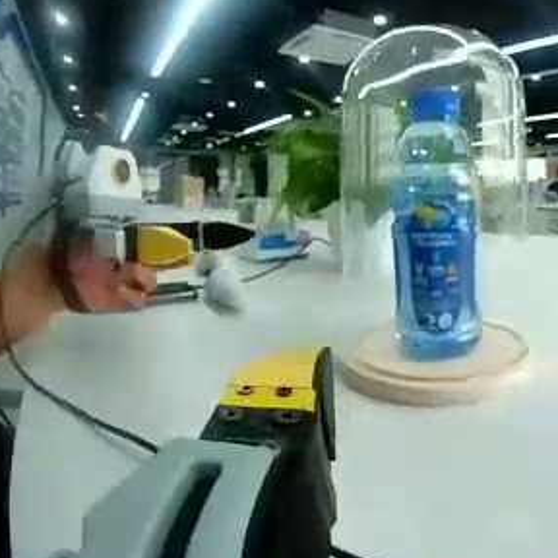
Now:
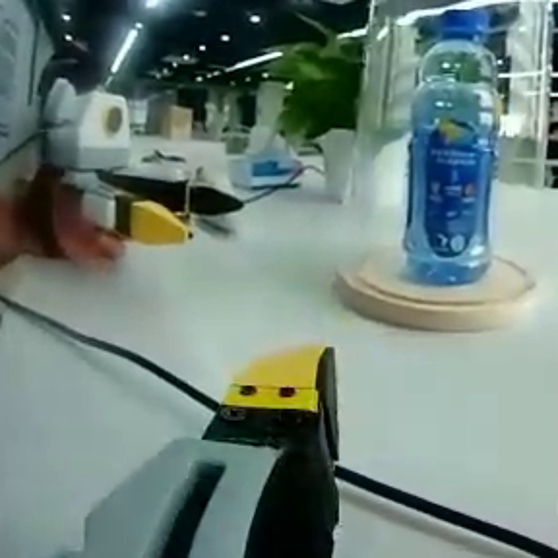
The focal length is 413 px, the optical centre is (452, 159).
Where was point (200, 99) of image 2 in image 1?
[212, 165]
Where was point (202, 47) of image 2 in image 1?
[210, 114]
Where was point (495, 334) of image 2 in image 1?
[491, 405]
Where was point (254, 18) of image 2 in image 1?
[259, 83]
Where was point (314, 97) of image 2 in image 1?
[312, 173]
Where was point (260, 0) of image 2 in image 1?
[263, 65]
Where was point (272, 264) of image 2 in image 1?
[276, 343]
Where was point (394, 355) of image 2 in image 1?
[385, 432]
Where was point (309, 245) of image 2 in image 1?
[313, 321]
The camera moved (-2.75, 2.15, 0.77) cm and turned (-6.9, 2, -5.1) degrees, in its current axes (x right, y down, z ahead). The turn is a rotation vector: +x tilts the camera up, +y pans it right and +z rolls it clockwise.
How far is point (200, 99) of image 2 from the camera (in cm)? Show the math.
Match in image 1: (212, 165)
Lens distortion: too large to triangulate
Estimated depth ≈ 466.9 cm
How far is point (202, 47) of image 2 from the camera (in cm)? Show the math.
Match in image 1: (210, 114)
Lens distortion: too large to triangulate
Estimated depth ≈ 465.8 cm
